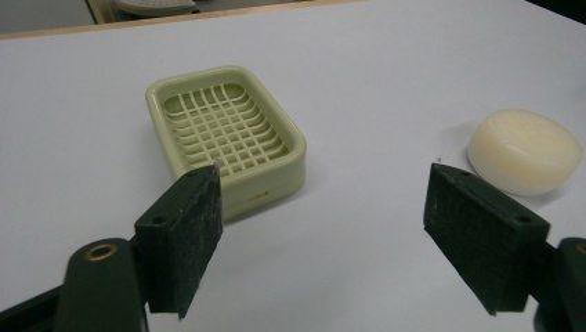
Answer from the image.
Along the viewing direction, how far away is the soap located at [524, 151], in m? 0.202m
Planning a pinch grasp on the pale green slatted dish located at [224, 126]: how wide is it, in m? 0.082m
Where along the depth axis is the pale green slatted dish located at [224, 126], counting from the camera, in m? 0.222m
